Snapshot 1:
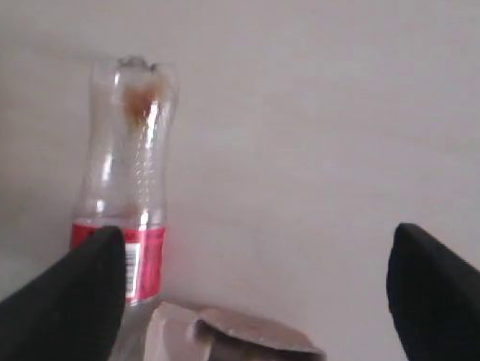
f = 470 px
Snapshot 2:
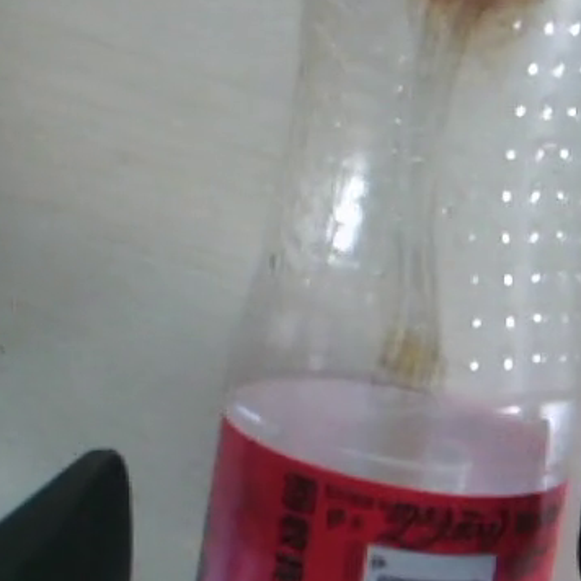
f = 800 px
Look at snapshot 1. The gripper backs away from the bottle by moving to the right.
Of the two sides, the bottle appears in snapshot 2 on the right.
